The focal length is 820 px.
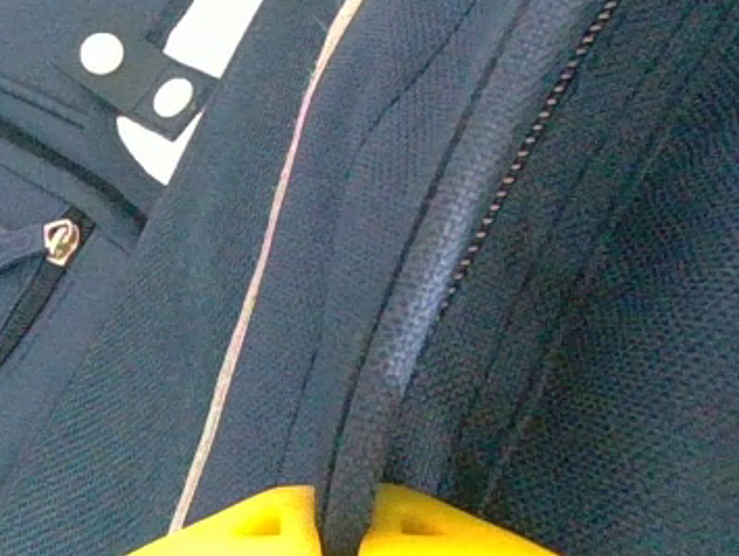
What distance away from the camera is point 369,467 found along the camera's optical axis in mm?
78

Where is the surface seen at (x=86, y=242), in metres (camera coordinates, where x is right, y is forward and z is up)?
(-0.095, 0.269, 0.012)

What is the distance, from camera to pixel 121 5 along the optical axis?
27.1 cm

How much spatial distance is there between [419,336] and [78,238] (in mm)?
217

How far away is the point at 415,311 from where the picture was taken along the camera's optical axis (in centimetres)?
7.6

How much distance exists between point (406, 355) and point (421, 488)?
0.025 m

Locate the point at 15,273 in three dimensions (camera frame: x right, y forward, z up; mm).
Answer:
(-118, 266, 1)

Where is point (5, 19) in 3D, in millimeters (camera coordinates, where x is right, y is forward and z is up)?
(-131, 280, 93)

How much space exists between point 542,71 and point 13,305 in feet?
0.762

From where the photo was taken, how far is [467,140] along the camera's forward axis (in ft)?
0.252

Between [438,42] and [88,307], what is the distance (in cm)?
19.6

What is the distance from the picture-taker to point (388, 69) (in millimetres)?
100

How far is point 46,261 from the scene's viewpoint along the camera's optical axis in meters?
0.265

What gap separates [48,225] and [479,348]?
0.680 feet

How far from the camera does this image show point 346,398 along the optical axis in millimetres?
78

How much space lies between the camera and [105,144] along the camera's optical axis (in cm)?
26.2

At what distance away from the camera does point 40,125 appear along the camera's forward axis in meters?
0.270

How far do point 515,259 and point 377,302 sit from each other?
24mm
